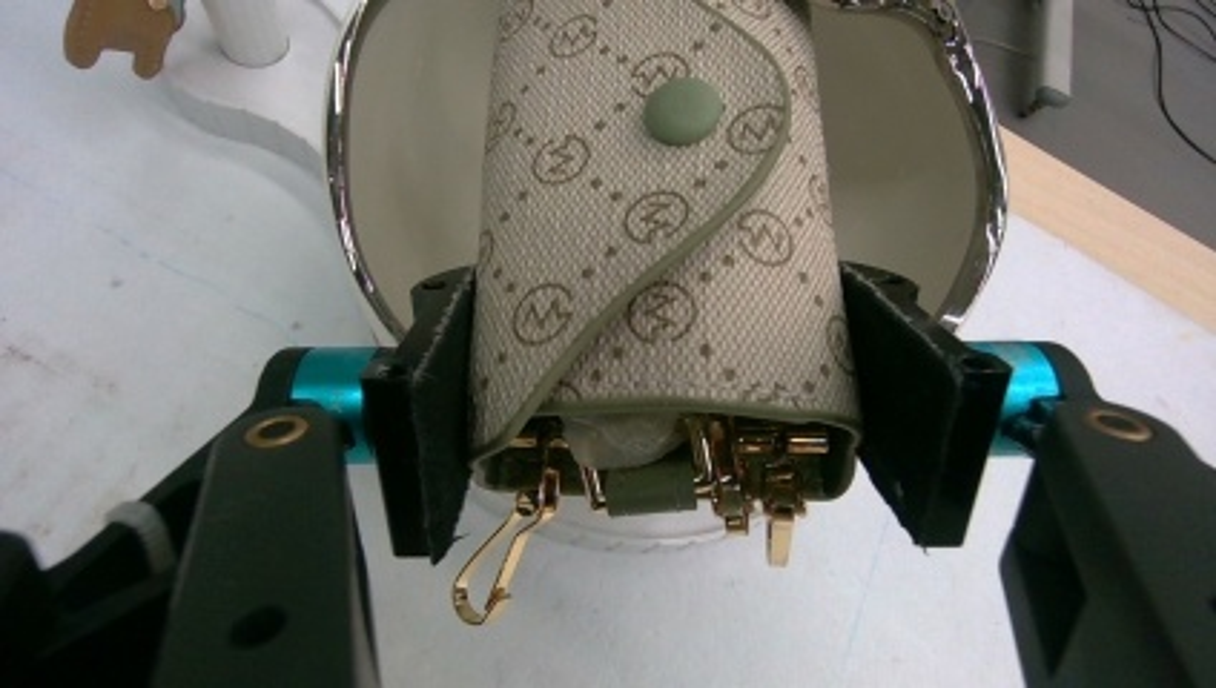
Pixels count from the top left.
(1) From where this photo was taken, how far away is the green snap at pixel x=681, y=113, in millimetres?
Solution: approx. 87 millimetres
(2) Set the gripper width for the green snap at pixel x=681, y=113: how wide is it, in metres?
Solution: approx. 0.010 metres
